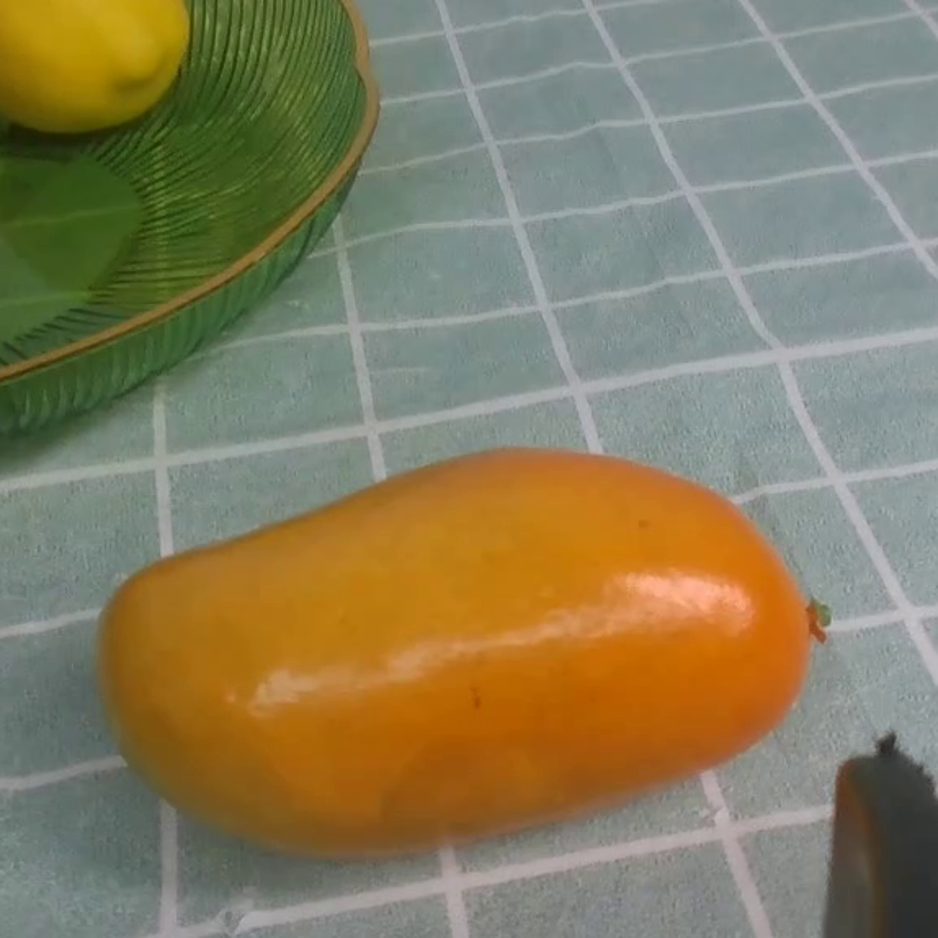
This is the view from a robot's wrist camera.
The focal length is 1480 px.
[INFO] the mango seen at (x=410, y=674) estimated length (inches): 4.4
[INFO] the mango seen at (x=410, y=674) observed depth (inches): 8.9
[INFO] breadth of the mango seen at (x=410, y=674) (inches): 2.4
